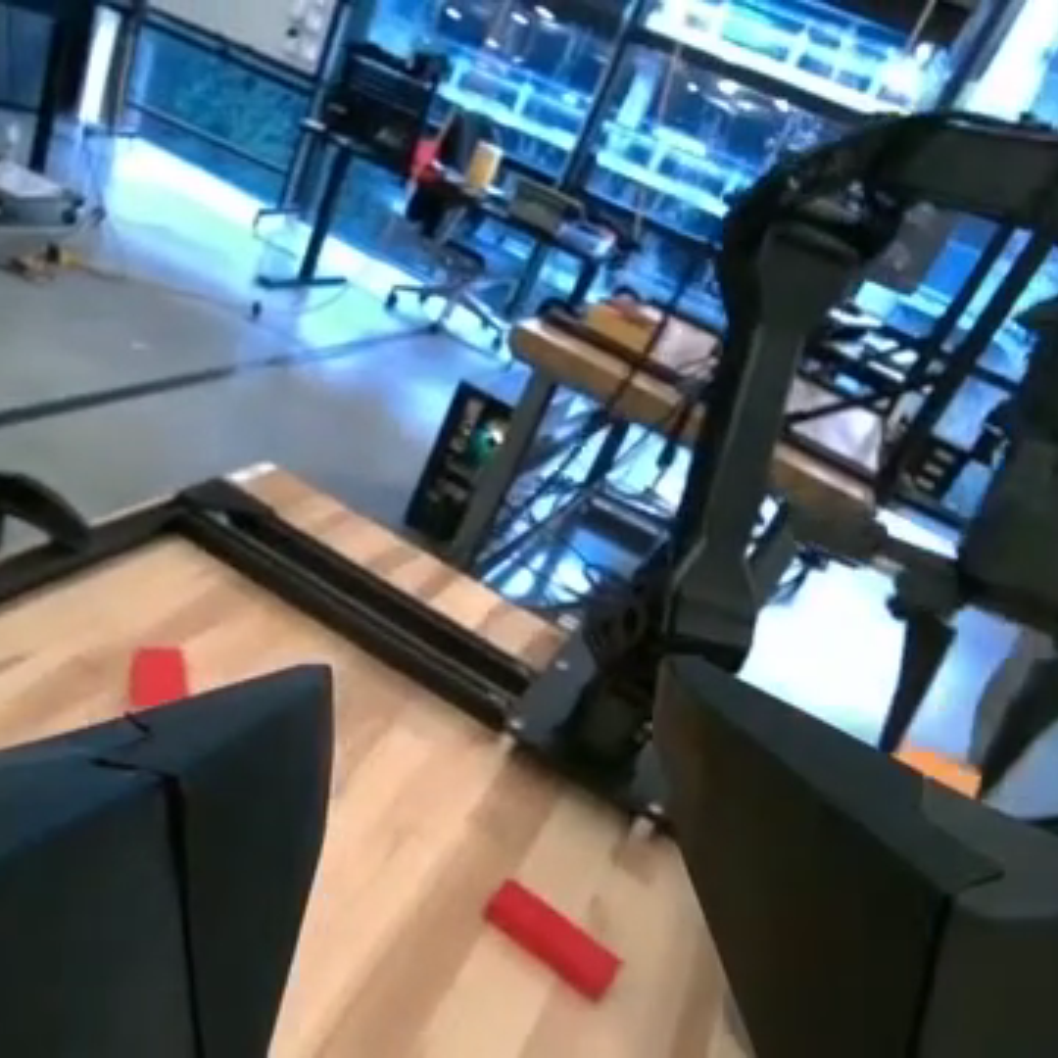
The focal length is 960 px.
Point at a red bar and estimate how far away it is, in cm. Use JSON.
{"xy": [533, 924], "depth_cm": 52.6}
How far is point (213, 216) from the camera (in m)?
5.341
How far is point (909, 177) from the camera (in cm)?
50.1
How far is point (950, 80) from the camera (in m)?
4.066
